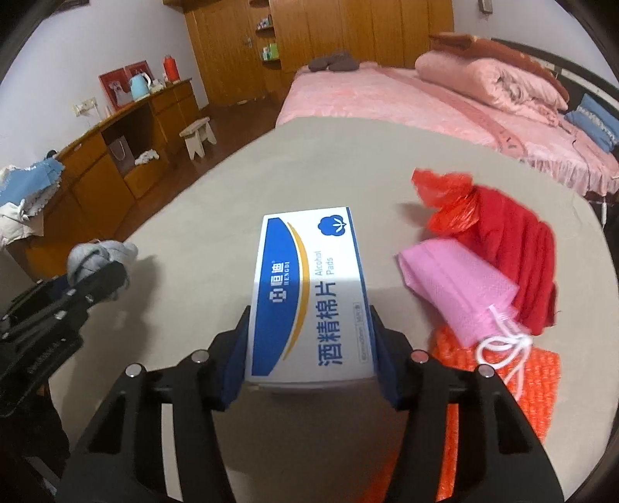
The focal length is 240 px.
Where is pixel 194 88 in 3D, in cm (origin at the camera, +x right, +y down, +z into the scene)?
(-170.2, -242.3, 252.3)

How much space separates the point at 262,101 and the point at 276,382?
11.617ft

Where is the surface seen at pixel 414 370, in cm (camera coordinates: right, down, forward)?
(3.5, 4.0, 6.8)

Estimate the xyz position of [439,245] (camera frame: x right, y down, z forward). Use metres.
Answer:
(0.080, -0.005, 0.131)

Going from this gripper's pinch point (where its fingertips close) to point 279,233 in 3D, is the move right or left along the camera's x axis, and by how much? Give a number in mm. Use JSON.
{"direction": "left", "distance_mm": 19}

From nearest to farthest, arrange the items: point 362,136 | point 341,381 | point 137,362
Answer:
point 341,381, point 137,362, point 362,136

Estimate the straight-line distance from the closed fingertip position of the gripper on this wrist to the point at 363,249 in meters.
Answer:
0.066

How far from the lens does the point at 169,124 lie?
4.812 feet

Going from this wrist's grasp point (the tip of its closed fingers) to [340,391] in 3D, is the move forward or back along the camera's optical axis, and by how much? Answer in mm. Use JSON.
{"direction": "back", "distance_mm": 22}

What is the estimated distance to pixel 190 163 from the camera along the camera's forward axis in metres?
1.642

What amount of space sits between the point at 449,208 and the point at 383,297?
0.233ft

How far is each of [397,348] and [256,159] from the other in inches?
11.12

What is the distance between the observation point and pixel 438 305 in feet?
0.365

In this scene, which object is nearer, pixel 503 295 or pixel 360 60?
pixel 503 295

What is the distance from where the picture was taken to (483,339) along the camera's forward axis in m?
0.082

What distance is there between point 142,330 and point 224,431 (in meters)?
0.103

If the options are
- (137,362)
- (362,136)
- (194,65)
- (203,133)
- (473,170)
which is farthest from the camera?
(194,65)

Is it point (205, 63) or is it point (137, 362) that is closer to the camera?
point (137, 362)

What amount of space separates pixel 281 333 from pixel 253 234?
0.115 m

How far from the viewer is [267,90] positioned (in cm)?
262.4

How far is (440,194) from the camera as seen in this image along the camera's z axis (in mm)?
131

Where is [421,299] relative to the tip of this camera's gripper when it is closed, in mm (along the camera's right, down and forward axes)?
(68, -8, 5)

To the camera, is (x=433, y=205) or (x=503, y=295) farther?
(x=433, y=205)

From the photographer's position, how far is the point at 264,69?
2.387 meters

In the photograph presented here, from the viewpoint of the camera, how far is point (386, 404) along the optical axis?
99 mm

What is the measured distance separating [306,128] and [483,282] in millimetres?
336

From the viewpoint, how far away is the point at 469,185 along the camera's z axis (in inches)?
4.84
